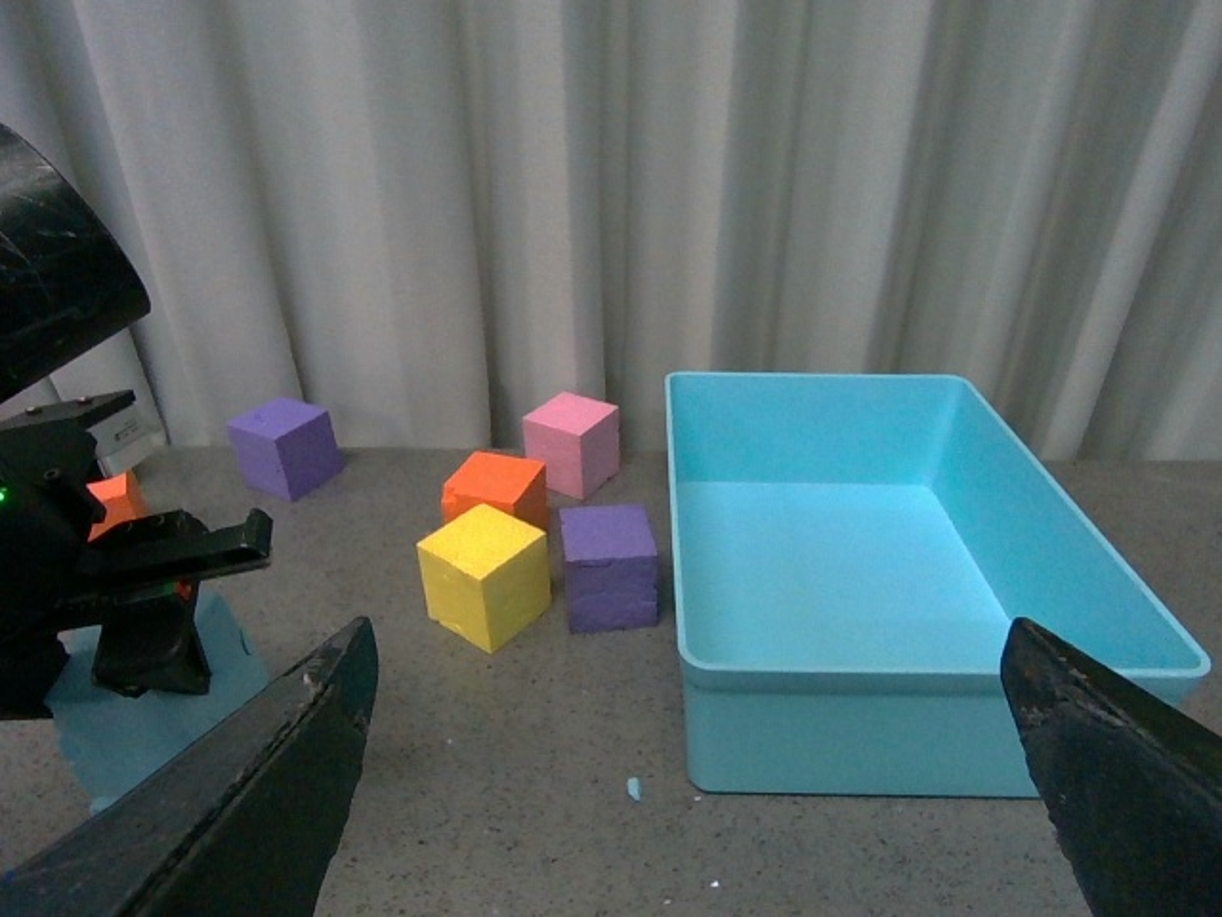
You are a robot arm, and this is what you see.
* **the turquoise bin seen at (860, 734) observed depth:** 36.0 cm
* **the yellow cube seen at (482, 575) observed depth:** 45.7 cm
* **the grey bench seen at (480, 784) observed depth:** 40.3 cm
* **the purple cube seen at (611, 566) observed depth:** 47.6 cm
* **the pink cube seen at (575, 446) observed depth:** 62.7 cm
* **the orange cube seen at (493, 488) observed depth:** 54.2 cm
